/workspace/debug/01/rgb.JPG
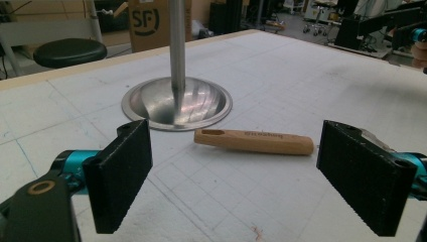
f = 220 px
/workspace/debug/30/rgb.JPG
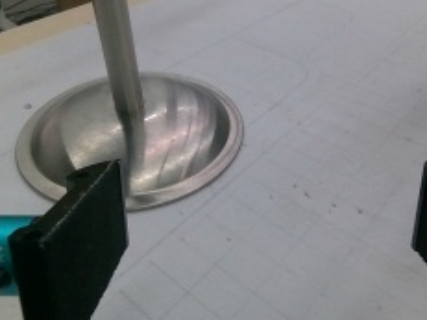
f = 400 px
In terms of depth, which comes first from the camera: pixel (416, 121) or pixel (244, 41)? pixel (416, 121)
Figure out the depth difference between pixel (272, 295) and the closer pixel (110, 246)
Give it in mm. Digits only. 88
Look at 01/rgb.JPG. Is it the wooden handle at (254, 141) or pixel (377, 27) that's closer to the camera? wooden handle at (254, 141)
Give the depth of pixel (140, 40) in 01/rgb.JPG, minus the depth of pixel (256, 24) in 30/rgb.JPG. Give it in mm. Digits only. 1412
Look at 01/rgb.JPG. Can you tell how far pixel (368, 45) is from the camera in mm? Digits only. 2825
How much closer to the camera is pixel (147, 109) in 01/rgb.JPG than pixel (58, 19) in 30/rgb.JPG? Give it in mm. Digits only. 157
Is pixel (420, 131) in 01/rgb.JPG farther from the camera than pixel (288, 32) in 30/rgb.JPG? no
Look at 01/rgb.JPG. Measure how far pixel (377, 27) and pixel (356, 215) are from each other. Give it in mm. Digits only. 338
